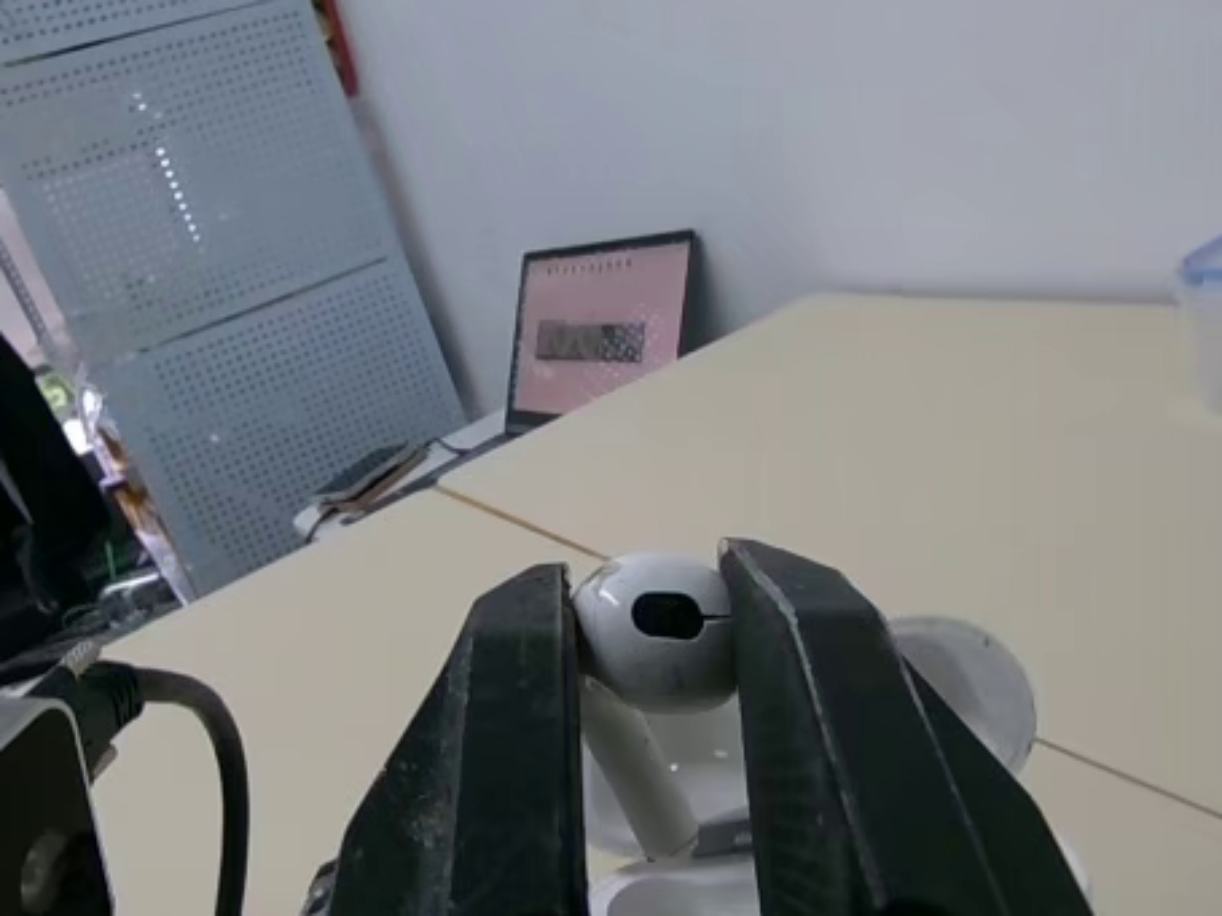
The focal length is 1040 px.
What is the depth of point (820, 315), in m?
0.891
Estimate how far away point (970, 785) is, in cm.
6.6
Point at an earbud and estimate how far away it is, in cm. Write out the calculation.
Position in the image: (651, 613)
Opposite edges: (647, 553), (659, 714)
Size in the image = sqrt((659 - 647)**2 + (714 - 553)**2) = 161 px
True size ~ 1.5 cm
Depth = focal length * true size / size in the image = 1040 * 1.5 / 161 = 9.7 cm
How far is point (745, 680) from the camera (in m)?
0.086
